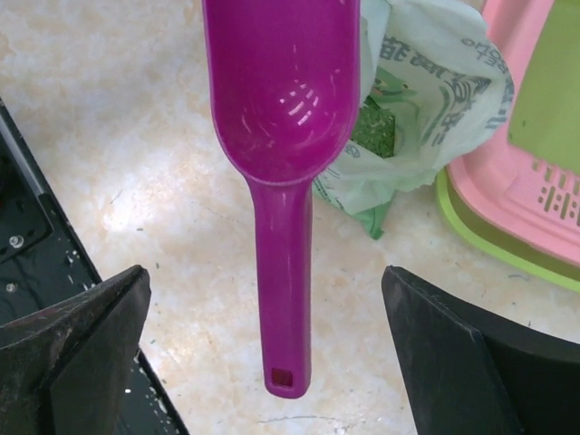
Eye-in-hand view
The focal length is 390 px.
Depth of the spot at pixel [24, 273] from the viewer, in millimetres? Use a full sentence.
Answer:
The camera sees the spot at pixel [24, 273] at a depth of 415 mm.
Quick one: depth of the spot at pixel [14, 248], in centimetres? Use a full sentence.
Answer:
The camera sees the spot at pixel [14, 248] at a depth of 41.6 cm.
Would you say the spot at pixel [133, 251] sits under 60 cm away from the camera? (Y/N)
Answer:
Y.
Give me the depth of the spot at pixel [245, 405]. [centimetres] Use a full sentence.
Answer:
The depth of the spot at pixel [245, 405] is 38.5 cm.
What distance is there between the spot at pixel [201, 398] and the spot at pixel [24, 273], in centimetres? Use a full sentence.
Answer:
The direct distance between the spot at pixel [201, 398] and the spot at pixel [24, 273] works out to 23.5 cm.
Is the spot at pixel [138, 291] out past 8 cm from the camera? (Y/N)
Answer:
Y.
